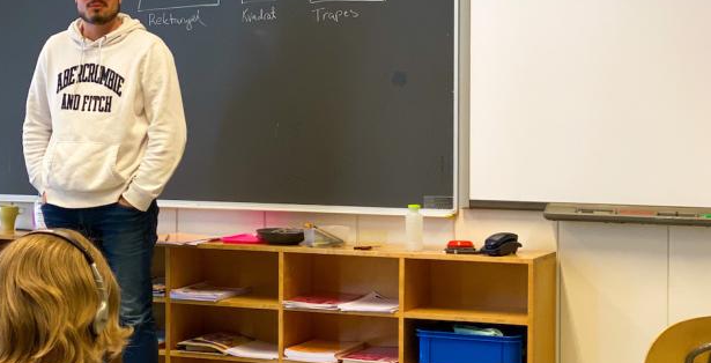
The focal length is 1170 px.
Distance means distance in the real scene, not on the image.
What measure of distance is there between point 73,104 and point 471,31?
58.5 inches

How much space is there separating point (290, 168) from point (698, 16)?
1.62m

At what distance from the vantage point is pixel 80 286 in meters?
1.72

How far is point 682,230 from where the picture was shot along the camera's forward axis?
14.0ft

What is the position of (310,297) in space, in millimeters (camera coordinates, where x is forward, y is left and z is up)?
(4569, 176, -452)

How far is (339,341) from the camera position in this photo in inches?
185

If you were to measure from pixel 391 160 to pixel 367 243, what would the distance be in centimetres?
35

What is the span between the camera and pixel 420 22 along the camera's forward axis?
4467 millimetres

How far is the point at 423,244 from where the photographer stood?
459 centimetres

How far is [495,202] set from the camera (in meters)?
4.43

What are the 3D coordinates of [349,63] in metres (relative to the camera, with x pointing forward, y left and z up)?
(4.56, 0.02, 0.46)

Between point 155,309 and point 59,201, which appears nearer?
point 59,201

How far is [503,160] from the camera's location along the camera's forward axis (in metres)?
4.41

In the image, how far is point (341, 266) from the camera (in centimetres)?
470

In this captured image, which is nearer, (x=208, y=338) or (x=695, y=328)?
(x=695, y=328)

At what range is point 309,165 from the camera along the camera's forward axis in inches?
182

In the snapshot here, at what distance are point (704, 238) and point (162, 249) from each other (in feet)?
6.98

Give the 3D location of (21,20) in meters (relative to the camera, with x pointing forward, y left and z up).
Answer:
(5.01, 1.45, 0.70)

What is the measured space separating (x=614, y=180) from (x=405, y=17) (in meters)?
0.99

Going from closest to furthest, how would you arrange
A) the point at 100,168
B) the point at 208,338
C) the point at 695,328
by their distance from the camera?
the point at 695,328, the point at 100,168, the point at 208,338

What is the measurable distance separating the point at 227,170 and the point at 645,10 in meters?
1.73

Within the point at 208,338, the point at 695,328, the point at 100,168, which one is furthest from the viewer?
the point at 208,338

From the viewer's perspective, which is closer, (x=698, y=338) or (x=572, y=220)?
(x=698, y=338)
